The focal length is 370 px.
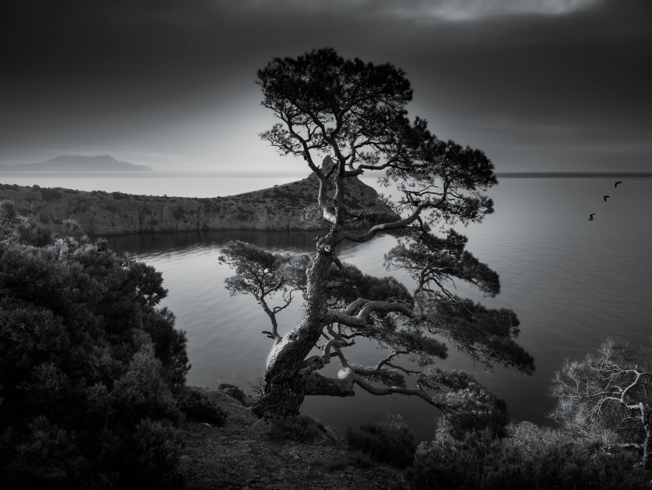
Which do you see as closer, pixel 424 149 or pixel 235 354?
pixel 424 149

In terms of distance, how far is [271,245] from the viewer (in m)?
63.5

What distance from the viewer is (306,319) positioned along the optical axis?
47.8ft

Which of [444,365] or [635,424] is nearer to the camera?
[635,424]

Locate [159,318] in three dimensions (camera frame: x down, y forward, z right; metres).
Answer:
(2.64, 13.33, -5.97)

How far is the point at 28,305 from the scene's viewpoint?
777 centimetres

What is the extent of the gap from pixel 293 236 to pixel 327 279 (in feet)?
186

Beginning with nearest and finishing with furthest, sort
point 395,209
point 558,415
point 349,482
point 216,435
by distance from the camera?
1. point 349,482
2. point 216,435
3. point 395,209
4. point 558,415

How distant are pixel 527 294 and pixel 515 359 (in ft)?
113

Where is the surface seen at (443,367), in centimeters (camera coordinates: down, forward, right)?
(944, 2865, 905)

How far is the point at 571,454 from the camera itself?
8.56 meters

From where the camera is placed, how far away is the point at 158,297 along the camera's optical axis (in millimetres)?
14545

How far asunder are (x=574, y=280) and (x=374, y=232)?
166ft

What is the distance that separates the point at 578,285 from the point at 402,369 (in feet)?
141

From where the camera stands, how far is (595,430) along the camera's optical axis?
1649 cm

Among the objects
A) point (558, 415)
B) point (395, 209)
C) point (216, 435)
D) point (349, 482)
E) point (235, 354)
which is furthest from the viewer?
point (235, 354)

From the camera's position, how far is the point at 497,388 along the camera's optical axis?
26.9 metres

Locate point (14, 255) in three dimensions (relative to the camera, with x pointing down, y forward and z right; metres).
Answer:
(0.23, 7.90, -6.64)

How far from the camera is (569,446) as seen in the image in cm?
914

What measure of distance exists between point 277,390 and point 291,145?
10171mm

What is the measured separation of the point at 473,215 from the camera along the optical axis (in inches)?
607

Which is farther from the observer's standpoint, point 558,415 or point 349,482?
point 558,415

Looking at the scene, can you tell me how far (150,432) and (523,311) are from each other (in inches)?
1720
